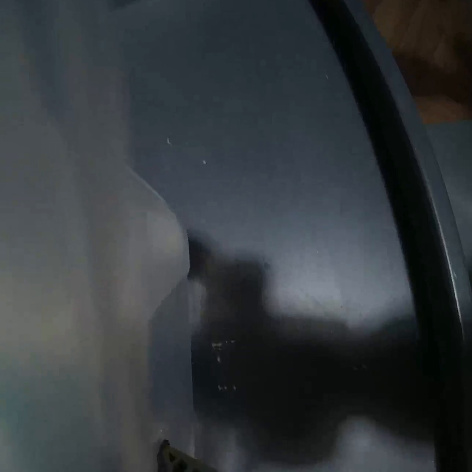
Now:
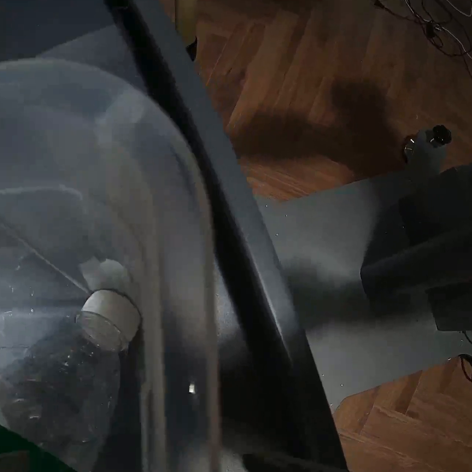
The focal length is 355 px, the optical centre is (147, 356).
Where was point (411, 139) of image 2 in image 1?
out of view
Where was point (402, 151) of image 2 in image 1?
out of view
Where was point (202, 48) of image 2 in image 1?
out of view
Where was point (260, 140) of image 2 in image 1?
hidden
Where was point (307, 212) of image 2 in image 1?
[430, 140]
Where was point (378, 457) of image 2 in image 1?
out of view
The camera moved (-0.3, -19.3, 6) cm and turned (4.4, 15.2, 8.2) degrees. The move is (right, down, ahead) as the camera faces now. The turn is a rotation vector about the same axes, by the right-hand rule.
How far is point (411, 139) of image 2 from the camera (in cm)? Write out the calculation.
Match in image 1: out of view, so can't triangulate
Depth by eye ≈ 90.9 cm
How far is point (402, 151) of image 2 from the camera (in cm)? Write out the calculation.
Match in image 1: out of view, so can't triangulate
Depth by eye ≈ 93.4 cm
